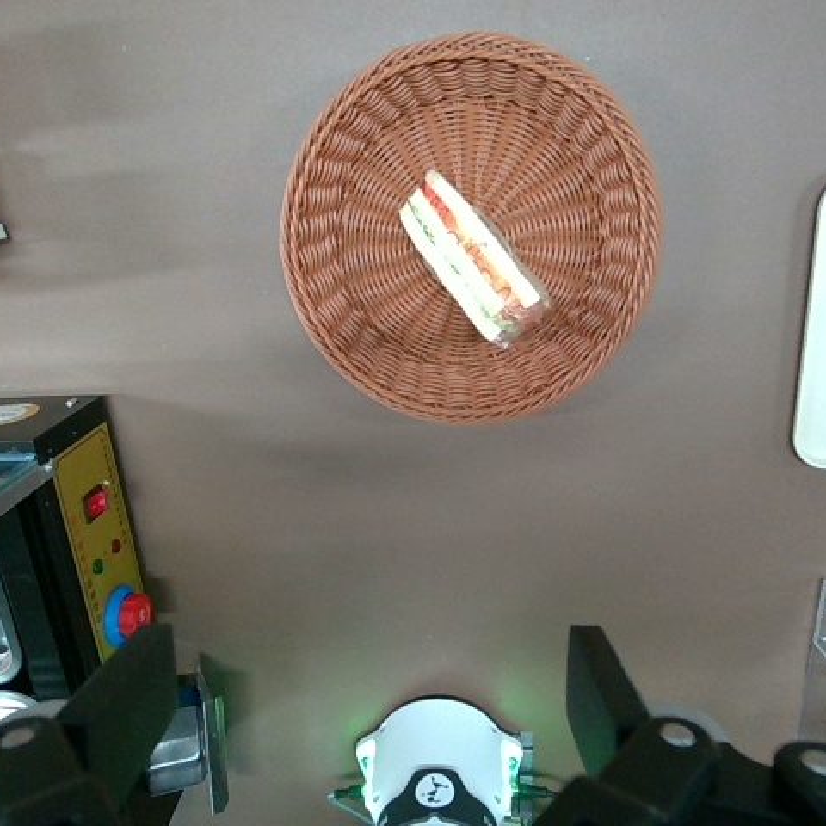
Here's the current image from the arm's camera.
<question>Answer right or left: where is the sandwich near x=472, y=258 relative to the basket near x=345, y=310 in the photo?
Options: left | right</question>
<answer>right</answer>
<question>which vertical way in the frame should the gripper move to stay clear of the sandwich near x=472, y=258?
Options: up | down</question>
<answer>down</answer>
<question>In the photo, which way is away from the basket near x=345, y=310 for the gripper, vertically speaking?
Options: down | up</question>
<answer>down</answer>
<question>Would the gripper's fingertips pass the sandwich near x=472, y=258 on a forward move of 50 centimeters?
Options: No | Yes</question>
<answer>Yes</answer>
